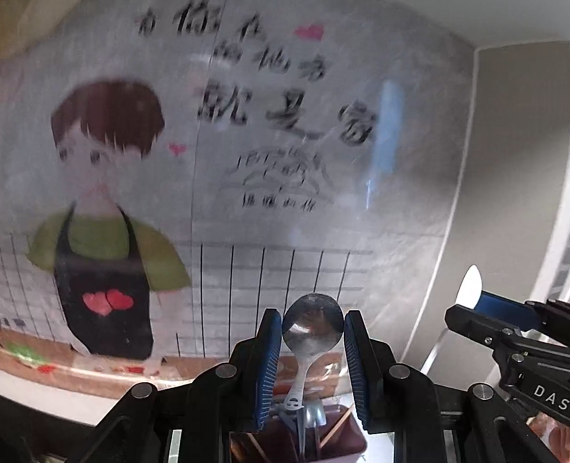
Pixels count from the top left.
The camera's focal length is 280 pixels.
Please report the distance between the lens and the spot at (272,28). A rough figure will do. Write numbers in words.
two hundred eighty millimetres
How far off is the metal spoon located at (312,331) from whoever took this picture? A rough figure will do. Write numbers in words.
one hundred thirty-one millimetres
Give the depth of the cartoon poster located at (103,208) relative to the camera. A rough figure will do. Write numbers in words.
three hundred eight millimetres
I need to know which is nearer the camera, the spot at (176,164) or the spot at (240,283).
the spot at (176,164)
Find the depth of the spot at (513,374). A rough figure will do. Write numbers in words.
eighty-six millimetres
Which is closer to where the photo was taken from, the spot at (527,297) or the spot at (184,349)?
the spot at (527,297)
